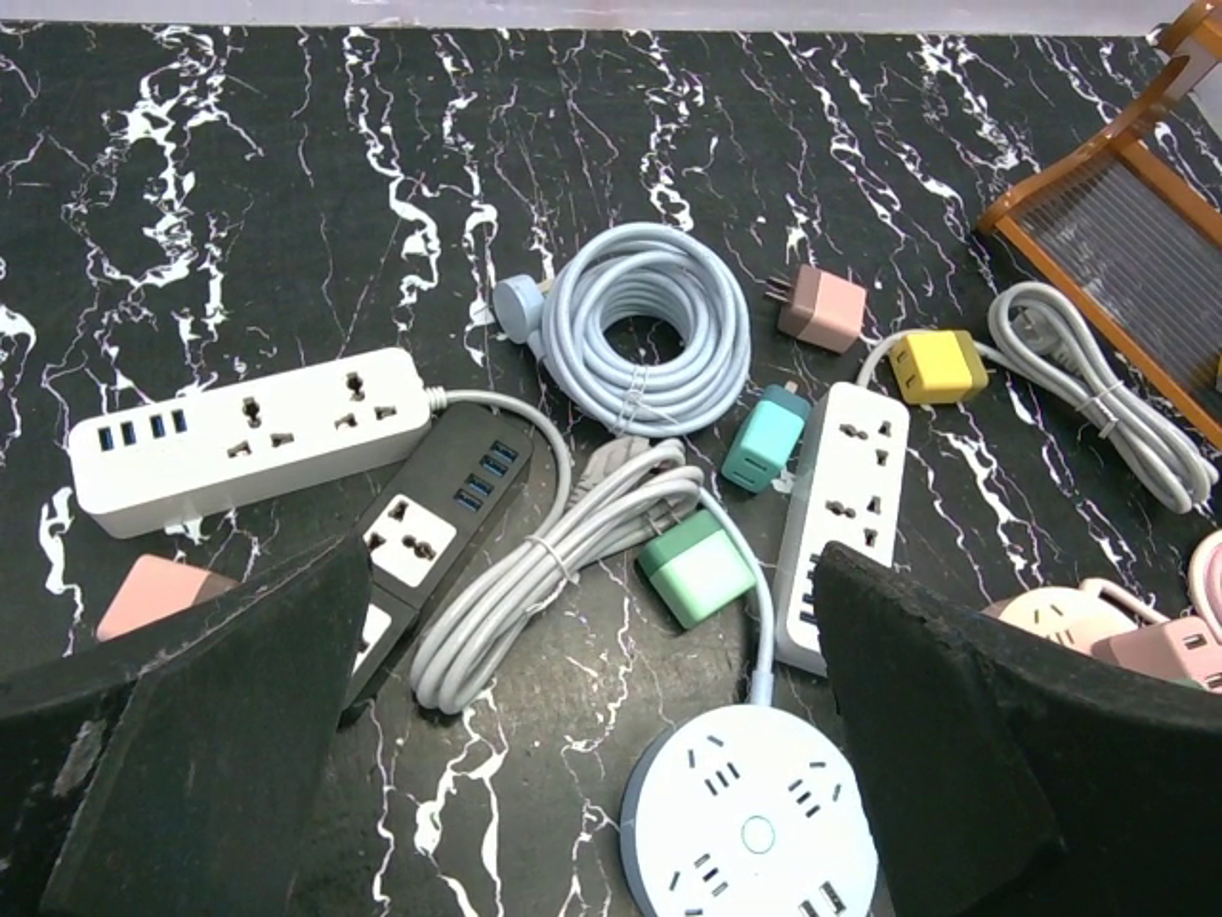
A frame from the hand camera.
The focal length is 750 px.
Operator: If the arm's fingers were set just wide enough for the white power strip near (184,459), would they be too narrow for the plug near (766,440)?
Robot: no
Operator: To set a cup down as far from the white power strip as possible, which side of the image should it go on, left or right?
Robot: right
Operator: To close the gap between the white power strip and the plug by moving only the plug, which way should the arm slide it in the image, left or right?
Robot: left
Operator: If you resized a life-size image of the white power strip to match the actual dimensions of the plug, would you be shrinking it?
Robot: yes
